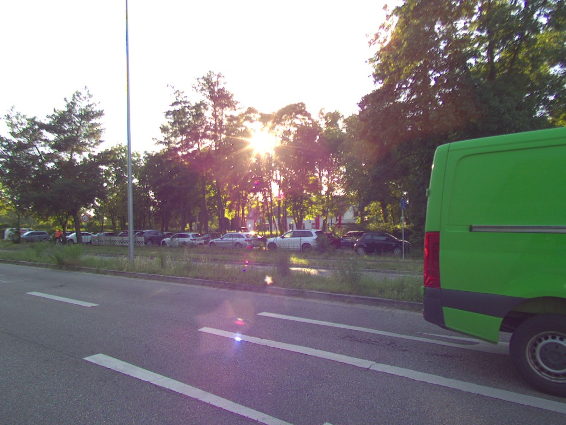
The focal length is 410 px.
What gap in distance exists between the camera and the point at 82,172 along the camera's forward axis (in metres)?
38.0

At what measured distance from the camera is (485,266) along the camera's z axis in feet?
13.5

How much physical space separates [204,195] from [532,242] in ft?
174

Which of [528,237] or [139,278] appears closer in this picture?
[528,237]

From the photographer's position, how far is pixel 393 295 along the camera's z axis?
801cm

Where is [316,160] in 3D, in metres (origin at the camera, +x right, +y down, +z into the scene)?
(3.75, -5.72, 48.10)

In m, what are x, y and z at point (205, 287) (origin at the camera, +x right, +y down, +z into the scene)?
(-1.94, 1.84, 10.19)

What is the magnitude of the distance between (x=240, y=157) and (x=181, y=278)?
37498mm

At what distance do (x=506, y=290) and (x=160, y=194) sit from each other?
183 feet

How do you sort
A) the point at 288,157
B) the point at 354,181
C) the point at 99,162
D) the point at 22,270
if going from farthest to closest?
the point at 288,157, the point at 99,162, the point at 354,181, the point at 22,270

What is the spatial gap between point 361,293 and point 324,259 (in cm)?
1628

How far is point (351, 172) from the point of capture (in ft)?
119

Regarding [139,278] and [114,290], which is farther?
[139,278]

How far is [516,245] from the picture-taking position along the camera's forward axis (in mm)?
3975

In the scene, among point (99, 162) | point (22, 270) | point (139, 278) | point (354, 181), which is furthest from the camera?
point (99, 162)

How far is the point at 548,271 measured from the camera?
3808 millimetres

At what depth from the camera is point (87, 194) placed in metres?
35.9

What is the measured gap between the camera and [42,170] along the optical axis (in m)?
35.0

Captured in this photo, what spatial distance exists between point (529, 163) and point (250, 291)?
263 inches

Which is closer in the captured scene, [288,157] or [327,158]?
[288,157]

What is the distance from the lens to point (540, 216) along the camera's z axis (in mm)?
3907

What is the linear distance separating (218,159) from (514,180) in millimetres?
44195

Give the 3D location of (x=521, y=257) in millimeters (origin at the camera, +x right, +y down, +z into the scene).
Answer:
(2146, 395, 3948)
